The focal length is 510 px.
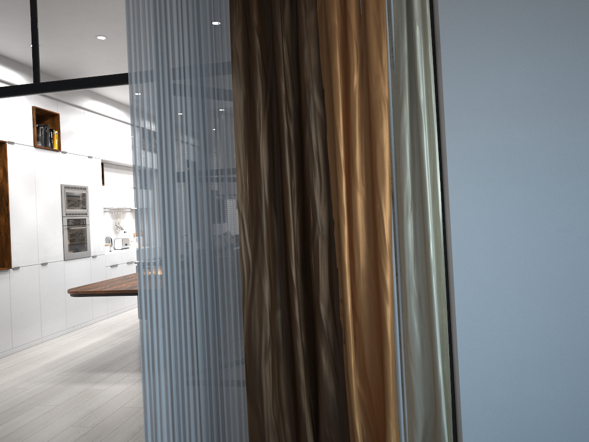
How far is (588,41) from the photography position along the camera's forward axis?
79.0 inches

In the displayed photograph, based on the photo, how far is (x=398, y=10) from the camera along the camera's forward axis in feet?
6.83

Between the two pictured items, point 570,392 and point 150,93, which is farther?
point 150,93

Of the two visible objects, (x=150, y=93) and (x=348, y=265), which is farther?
(x=150, y=93)

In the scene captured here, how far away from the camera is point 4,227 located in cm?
574

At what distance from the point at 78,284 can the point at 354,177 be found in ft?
19.6

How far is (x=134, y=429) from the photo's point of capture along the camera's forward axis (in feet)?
11.2

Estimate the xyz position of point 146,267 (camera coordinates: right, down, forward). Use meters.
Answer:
(-0.66, 0.27, 2.29)

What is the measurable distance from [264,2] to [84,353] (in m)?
4.73

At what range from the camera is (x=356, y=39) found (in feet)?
6.87

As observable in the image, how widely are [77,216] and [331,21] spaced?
19.5ft

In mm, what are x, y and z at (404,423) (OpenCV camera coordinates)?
(447, 877, 2069)

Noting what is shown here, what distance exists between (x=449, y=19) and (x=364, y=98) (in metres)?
0.48

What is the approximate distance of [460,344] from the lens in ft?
6.85

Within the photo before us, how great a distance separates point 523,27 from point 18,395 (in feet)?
14.9

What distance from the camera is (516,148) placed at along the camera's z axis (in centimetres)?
205

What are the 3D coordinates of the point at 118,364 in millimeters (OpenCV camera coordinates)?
(-1748, 1555, 5073)

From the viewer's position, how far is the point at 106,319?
7.52 meters

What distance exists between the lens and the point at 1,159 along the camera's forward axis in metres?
5.75

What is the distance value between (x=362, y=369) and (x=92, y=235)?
20.3 feet
